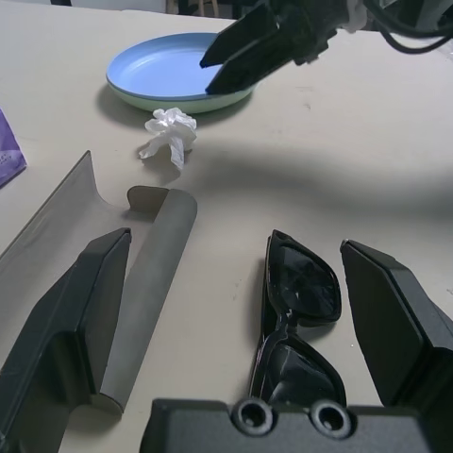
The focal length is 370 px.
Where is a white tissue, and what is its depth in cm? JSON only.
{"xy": [172, 126], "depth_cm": 35.6}
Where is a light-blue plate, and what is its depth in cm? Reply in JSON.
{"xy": [155, 75], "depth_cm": 49.1}
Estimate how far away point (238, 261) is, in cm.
27.7
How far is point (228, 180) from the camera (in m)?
0.347
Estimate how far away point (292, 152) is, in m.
0.377
